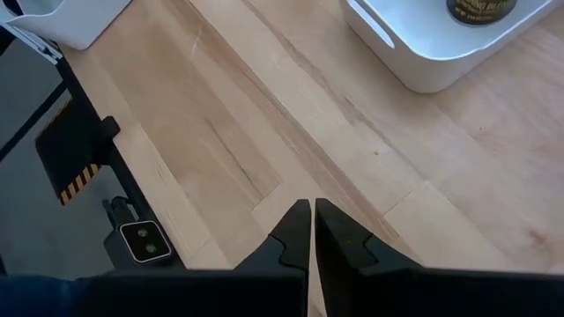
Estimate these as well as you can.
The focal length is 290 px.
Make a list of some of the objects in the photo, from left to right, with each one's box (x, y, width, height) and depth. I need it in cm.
1. white plastic bin: [0, 0, 130, 49], 35.9 cm
2. black camera device: [103, 197, 70, 72], 26.4 cm
3. white plastic bin: [343, 0, 221, 93], 24.4 cm

